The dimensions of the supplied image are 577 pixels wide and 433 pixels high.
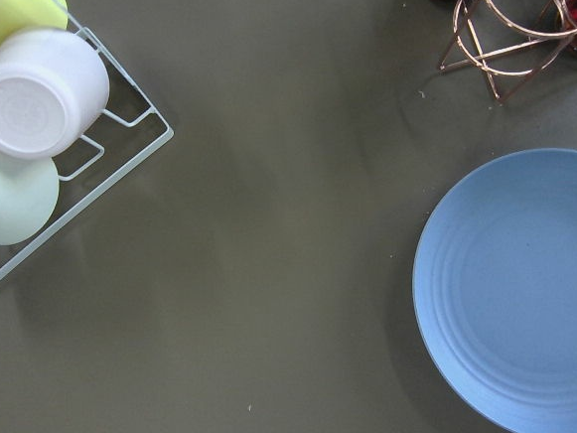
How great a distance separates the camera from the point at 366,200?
403 millimetres

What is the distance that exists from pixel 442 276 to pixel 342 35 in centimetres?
23.4

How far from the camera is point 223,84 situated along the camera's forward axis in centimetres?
42.2

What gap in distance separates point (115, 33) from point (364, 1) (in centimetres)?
23.6

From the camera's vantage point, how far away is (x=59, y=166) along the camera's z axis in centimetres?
41.6

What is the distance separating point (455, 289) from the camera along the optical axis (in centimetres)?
38.6

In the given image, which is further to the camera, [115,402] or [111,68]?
[111,68]

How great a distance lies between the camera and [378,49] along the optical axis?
0.421 m

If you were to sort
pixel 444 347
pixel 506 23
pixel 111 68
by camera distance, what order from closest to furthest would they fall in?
pixel 506 23, pixel 444 347, pixel 111 68

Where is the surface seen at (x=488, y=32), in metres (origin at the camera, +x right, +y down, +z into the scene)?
(0.181, -0.167, 0.418)

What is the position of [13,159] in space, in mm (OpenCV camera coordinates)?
(-173, -36, 290)

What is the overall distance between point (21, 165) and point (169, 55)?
0.187m

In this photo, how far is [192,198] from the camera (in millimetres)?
410

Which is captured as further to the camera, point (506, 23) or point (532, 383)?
point (532, 383)

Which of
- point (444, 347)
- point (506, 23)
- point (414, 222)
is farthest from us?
point (414, 222)

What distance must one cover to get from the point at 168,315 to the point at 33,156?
179 millimetres

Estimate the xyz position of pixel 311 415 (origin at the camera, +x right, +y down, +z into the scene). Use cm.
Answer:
(1.9, 16.4, 38.1)

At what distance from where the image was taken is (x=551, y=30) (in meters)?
0.415

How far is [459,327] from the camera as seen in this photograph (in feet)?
1.248

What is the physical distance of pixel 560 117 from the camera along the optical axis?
0.407 m

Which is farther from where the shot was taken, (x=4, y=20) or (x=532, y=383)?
(x=532, y=383)

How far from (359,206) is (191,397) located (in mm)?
216

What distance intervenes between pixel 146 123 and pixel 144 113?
0.011 metres
